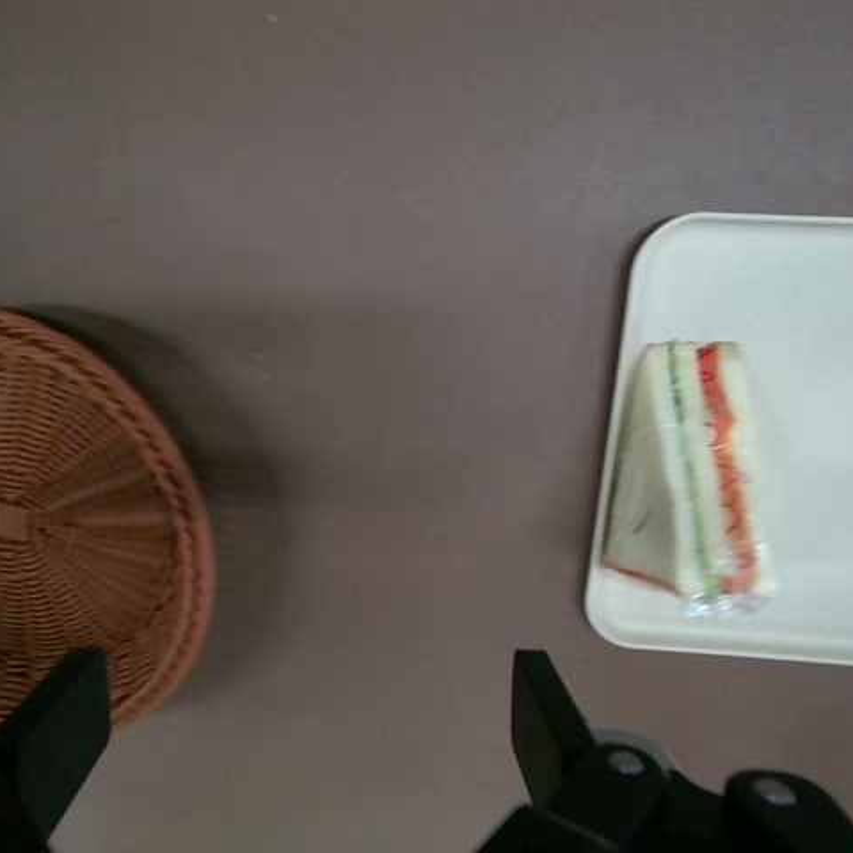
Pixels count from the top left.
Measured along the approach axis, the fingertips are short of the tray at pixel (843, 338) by 232 mm.
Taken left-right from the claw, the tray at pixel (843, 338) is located 279 mm to the right.
